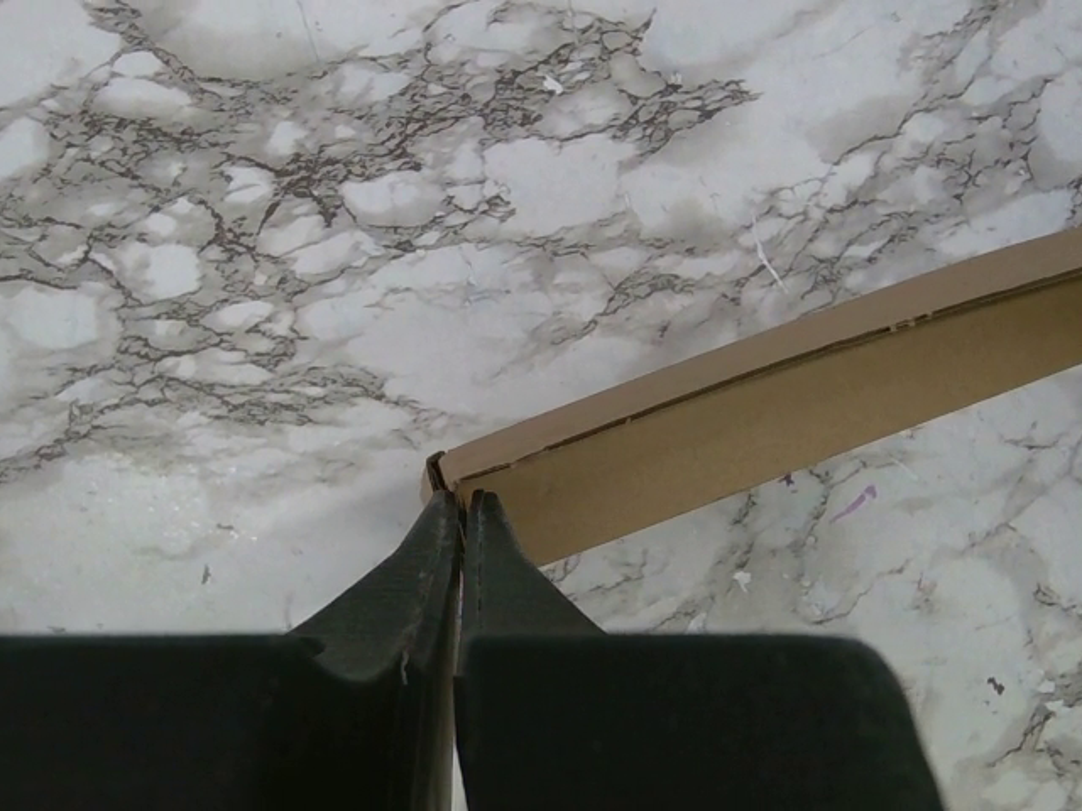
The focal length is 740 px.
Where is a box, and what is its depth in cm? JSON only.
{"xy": [732, 418], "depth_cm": 18.1}
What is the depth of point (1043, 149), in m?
0.34
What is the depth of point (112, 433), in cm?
27.4
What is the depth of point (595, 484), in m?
0.17
